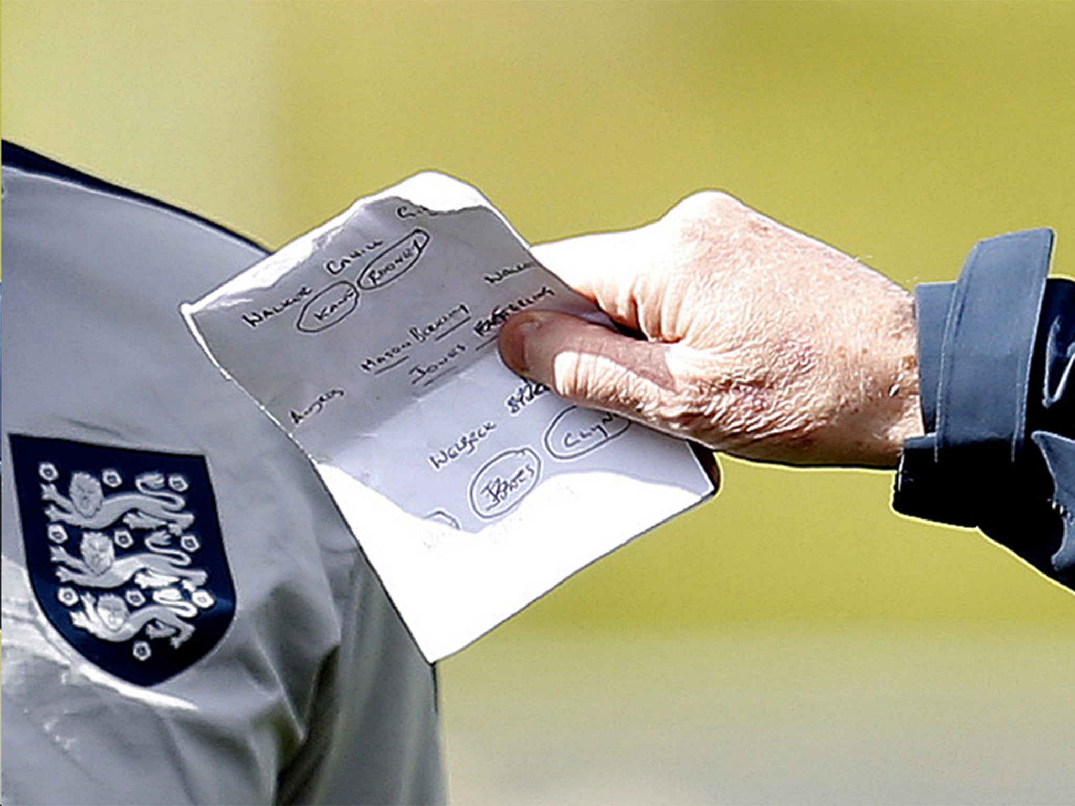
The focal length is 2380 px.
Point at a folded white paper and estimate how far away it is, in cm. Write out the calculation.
Position in the image: (436, 405)
Endpoints: (295, 242), (578, 569)
Span in the image = √((578 - 295)² + (569 - 242)²) = 432 px
Physical span ≈ 14.8 cm
Distance from the camera = focal length · physical span / span in the image = 2380 · 14.8 / 432 = 81.5 cm
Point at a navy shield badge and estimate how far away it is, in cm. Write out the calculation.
Position in the image: (125, 552)
Endpoints: (50, 438), (193, 662)
Span in the image = √((193 - 50)² + (662 - 438)²) = 266 px
Physical span ≈ 9.8 cm
Distance from the camera = focal length · physical span / span in the image = 2380 · 9.8 / 266 = 87.7 cm
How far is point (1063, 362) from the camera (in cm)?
82.0
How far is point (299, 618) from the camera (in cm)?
92.0
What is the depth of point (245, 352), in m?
0.805
